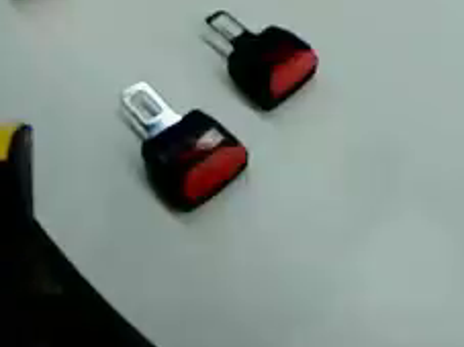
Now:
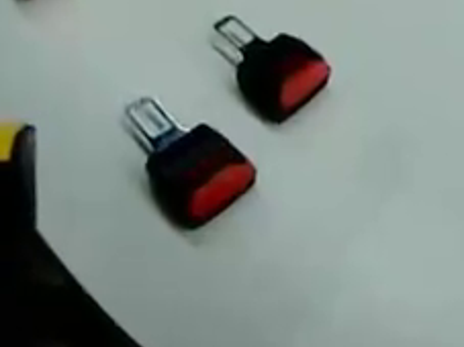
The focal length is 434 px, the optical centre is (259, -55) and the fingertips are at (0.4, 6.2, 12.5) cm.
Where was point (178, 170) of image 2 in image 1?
[172, 154]
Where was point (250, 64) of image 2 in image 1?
[240, 55]
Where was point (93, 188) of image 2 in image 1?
[90, 176]
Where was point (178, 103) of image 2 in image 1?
[171, 91]
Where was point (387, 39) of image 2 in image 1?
[373, 35]
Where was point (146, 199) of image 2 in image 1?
[142, 183]
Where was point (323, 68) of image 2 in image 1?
[311, 58]
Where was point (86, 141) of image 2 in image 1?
[82, 132]
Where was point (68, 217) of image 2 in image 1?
[64, 205]
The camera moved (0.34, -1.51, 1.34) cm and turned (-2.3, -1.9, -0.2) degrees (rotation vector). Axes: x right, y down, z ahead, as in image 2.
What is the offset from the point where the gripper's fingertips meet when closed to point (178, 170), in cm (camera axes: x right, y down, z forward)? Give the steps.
In image 1: (172, 154)
Lens distortion: too large to triangulate
Depth by eye ≈ 20.7 cm
Right of the camera ≈ -4.4 cm
Down from the camera ≈ 12.1 cm
Offset = (right, down, depth) - fingertips = (-4.4, 12.1, 20.7) - (0.4, 6.2, 12.5) = (-4.8, 5.9, 8.2) cm
Between the fingers? no
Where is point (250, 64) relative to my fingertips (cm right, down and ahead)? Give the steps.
In image 1: (240, 55)
Lens distortion: small
Corrected for the turn = (240, 55) rotated by (2.3, 1.9, 0.2) degrees = (254, 37)
Parallax in y = 37 - 64 = -27 px
Pixels from centre = 37 - (-55) = 92 px
Depth = (focal length × move down - pixels from centre × move ahead) / parallax = (434 × (-1.51) - 92 × 1.34) / (-27) = (-655.34 - 123.28) / (-27) = -778.62 / (-27) = 28.8 cm
Right of the camera ≈ -0.6 cm
Down from the camera ≈ 8.1 cm
Offset = (right, down, depth) - fingertips = (-0.6, 8.1, 28.8) - (0.4, 6.2, 12.5) = (-1.0, 1.9, 16.3) cm
Between the fingers? no
